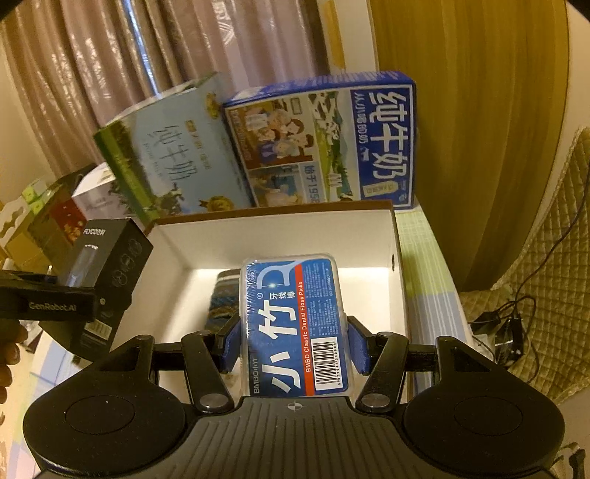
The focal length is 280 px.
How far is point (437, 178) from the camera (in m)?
0.517
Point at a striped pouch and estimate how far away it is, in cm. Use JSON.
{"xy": [223, 302], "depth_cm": 36.4}
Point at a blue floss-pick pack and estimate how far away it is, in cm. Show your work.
Pixel: (295, 324)
Endpoints: (242, 329), (346, 323)
Span in pixels = √((346 − 242)² + (329 − 323)²) = 104 px
Real span ≈ 4.8 cm
Distance = focal length × real span ÷ span in pixels = 280 × 4.8 ÷ 104 = 12.9 cm
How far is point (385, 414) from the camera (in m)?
0.054
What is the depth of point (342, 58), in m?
0.634
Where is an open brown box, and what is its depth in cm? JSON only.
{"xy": [395, 236], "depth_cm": 27.2}
